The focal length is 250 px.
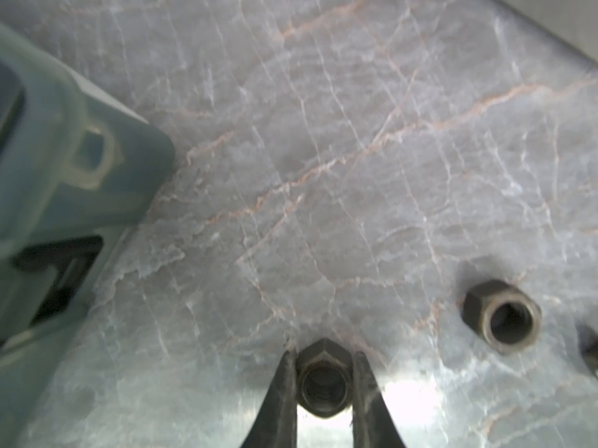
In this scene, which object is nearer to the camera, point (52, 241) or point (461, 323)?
point (52, 241)

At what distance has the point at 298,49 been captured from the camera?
0.09 m

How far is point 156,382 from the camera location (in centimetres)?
10.8

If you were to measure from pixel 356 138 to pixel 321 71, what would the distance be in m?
0.03

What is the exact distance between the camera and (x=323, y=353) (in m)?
0.09

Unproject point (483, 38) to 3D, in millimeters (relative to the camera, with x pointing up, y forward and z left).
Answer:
(64, 85, -68)

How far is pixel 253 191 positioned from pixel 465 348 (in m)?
0.10

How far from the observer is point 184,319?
0.10 m

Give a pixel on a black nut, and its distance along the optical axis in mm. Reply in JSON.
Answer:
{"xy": [322, 372], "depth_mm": 95}

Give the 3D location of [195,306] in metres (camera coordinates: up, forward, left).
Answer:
(-0.031, 0.104, 0.040)

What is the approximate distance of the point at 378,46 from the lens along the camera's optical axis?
3.52 inches

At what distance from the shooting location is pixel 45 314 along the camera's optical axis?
0.275 ft

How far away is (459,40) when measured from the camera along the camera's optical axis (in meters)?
0.09

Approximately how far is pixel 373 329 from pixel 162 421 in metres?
0.09

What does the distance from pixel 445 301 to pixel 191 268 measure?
3.95 inches

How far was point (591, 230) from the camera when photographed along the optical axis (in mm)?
84
